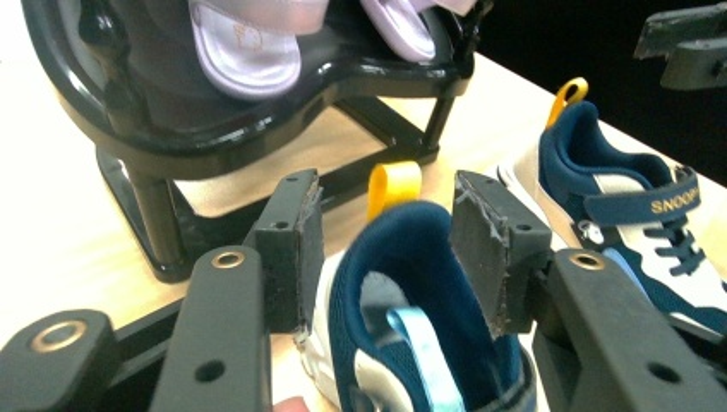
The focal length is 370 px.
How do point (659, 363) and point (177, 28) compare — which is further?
point (177, 28)

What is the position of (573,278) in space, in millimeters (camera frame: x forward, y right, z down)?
(68, 39, 13)

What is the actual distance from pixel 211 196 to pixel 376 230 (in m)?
0.177

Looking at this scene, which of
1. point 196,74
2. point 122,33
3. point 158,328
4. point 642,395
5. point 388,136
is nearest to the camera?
point 642,395

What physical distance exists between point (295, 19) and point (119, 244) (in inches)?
7.31

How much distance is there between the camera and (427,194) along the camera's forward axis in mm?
333

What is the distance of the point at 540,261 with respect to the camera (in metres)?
0.080

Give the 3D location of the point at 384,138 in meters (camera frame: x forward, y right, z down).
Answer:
(0.373, 0.022, -0.068)

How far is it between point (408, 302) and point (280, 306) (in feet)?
0.397

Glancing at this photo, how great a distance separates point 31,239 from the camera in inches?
9.21

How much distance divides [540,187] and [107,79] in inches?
10.92

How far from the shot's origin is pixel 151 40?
19.0 cm

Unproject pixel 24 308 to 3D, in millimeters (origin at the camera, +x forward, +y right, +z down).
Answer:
(204, -187, 56)

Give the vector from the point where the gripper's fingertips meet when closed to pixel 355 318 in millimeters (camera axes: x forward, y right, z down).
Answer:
(45, -8, 51)

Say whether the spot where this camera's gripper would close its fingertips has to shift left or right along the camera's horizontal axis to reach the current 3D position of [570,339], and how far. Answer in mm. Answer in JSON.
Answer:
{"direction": "right", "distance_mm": 33}

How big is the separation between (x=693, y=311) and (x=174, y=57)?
1.093 feet

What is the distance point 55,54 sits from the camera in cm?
15.9

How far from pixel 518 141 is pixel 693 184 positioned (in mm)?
206

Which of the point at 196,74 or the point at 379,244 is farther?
the point at 196,74

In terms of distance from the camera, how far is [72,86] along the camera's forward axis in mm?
158

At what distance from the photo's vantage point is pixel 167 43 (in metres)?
0.194

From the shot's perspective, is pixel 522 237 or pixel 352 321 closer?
pixel 522 237

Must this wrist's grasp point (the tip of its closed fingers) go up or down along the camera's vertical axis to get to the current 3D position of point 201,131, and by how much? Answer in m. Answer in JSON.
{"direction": "up", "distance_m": 0.030}

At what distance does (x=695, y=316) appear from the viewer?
0.225 m

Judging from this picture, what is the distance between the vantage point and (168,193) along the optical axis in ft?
0.631

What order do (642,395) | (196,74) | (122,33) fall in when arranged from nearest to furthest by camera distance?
(642,395) → (122,33) → (196,74)

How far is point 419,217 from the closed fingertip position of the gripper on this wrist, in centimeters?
6.1
